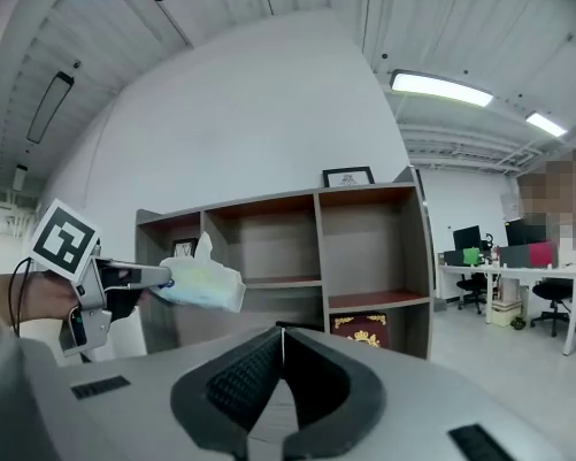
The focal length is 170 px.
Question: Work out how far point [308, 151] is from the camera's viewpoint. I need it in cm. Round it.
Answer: 57 cm

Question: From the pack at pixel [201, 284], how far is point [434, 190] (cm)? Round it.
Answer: 385 cm

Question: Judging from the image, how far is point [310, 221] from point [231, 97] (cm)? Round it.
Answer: 69 cm

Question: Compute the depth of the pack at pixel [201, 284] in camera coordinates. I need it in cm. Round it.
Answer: 24 cm

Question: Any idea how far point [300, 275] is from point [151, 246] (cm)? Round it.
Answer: 56 cm

